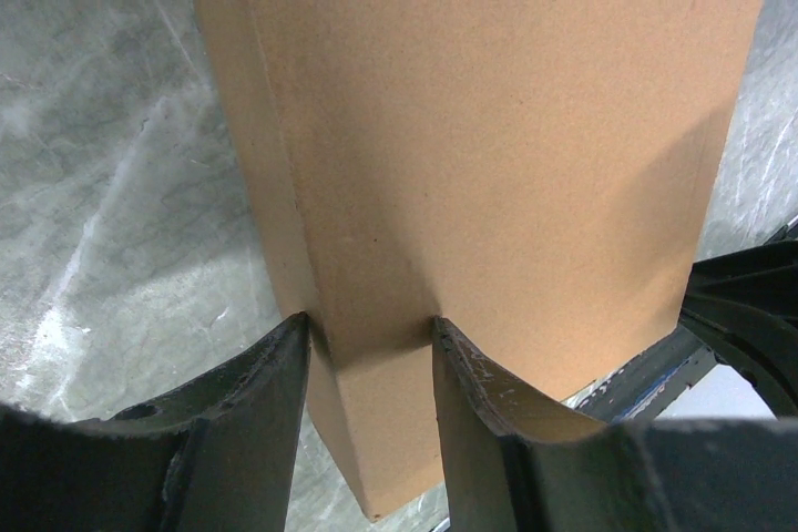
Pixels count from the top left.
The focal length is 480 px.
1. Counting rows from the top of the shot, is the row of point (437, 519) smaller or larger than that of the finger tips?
larger
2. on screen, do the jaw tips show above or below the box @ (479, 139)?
below
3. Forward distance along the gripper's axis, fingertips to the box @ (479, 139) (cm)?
3.0
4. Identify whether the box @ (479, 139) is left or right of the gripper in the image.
right
